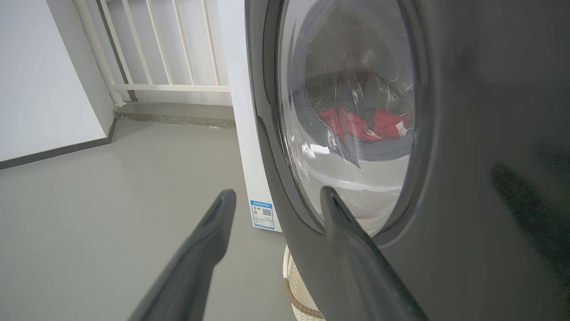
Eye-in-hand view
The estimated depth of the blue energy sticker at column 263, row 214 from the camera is 60.0 centimetres.
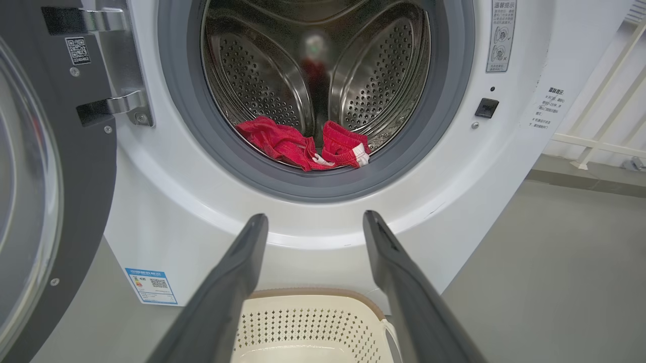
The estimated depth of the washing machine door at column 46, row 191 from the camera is 18.1 centimetres.
